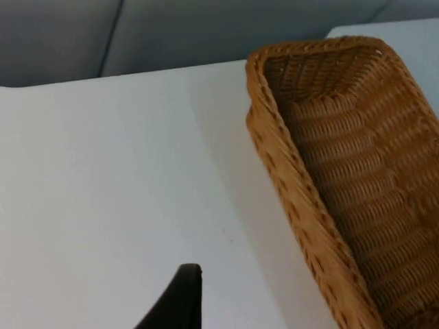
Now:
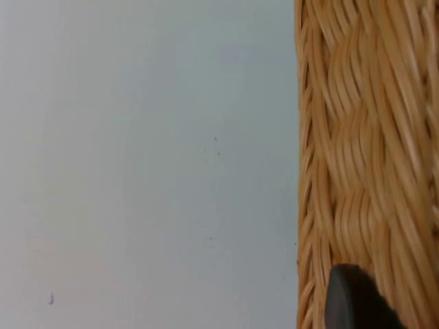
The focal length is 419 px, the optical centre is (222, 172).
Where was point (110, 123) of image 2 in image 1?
[142, 263]
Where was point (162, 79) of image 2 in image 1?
[165, 203]
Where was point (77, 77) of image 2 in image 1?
[101, 241]
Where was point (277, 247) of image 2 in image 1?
[318, 292]
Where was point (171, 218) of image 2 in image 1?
[225, 316]
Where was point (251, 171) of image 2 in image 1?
[268, 239]
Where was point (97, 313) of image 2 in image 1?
out of view
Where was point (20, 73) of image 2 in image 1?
[58, 264]
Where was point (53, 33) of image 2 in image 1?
[67, 216]
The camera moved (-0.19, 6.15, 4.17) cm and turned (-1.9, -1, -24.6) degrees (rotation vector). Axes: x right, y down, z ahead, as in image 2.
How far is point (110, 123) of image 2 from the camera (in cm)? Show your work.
Match in image 1: (142, 263)
Lens distortion: small
With the camera's turn undone = (142, 263) rotated by (1.9, 1, 24.6) degrees = (122, 209)
Shift in y = 209 − 123 = 86 px
Pixels from centre = 209 − 172 = 37 px
Depth = (focal length × move down − pixels from centre × move ahead) / shift = (419 × 6.15 − 37 × 4.17) / 86 = (2576.85 − 154.29) / 86 = 2422.56 / 86 = 28.2 cm
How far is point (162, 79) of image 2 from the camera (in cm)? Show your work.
Match in image 1: (165, 203)
Lens distortion: small
With the camera's turn undone = (165, 203) rotated by (1.9, 1, 24.6) degrees = (167, 165)
Shift in y = 165 − 79 = 86 px
Pixels from centre = 165 − 172 = -7 px
Depth = (focal length × move down − pixels from centre × move ahead) / shift = (419 × 6.15 − (-7) × 4.17) / 86 = (2576.85 − (-29.19)) / 86 = 2606.04 / 86 = 30.3 cm
